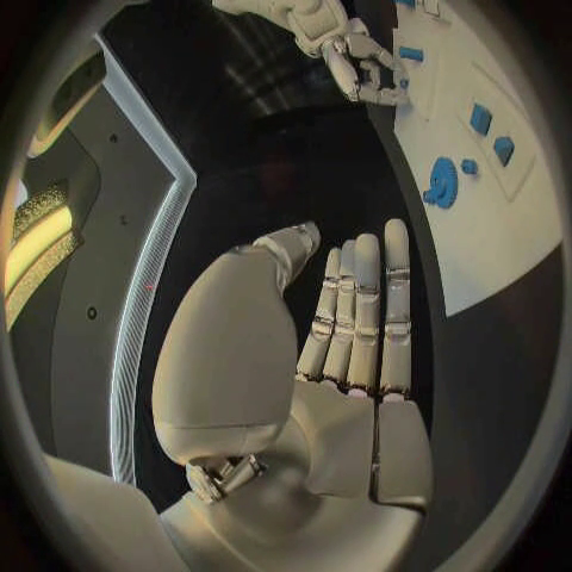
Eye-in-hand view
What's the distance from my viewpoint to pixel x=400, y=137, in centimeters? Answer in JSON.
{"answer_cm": 26.8}
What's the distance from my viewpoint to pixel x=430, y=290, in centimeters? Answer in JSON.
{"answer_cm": 25.4}
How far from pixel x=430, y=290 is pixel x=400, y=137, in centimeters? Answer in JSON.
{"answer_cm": 29.4}
